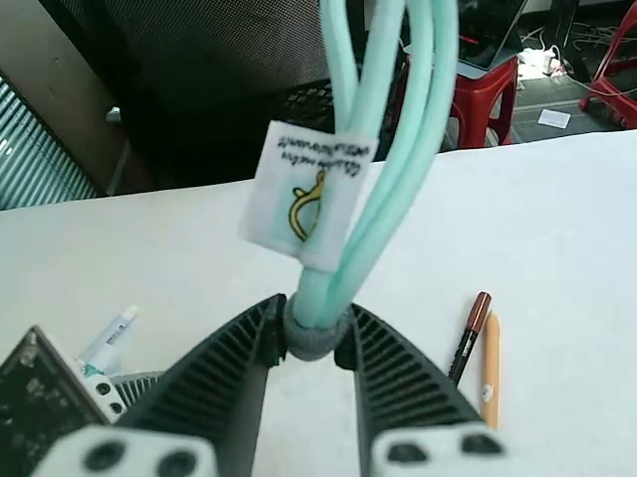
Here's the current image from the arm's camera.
Tell me the distance from the viewpoint to the spot at column 248, row 293.
[1] 46.1 cm
[2] 314.9 cm
[3] 166.0 cm
[4] 87.5 cm
1
So is the spot at column 459, row 329 further from the camera than 60 cm, would you say?
[1] No
[2] Yes
1
How far into the scene is the spot at column 615, row 169, counting from the camera?
[1] 26.4 cm
[2] 52.6 cm
2
The spot at column 462, row 104 — depth?
[1] 437.1 cm
[2] 232.0 cm
[3] 123.2 cm
[4] 823.2 cm
3
